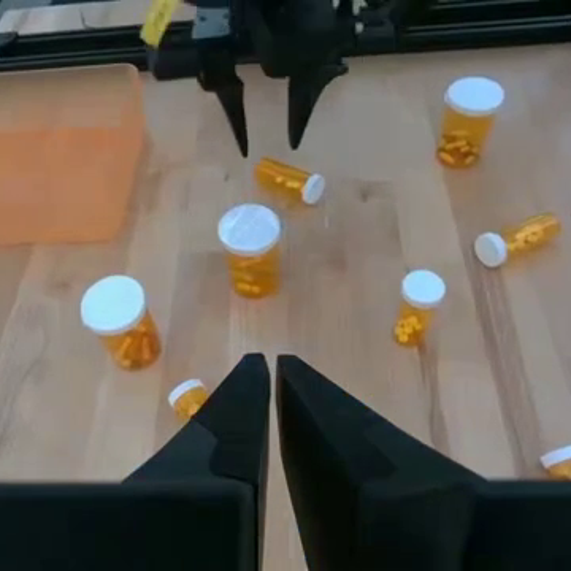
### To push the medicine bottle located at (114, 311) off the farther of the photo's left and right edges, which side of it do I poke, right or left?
left

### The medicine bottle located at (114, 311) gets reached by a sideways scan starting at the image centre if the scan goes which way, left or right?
left

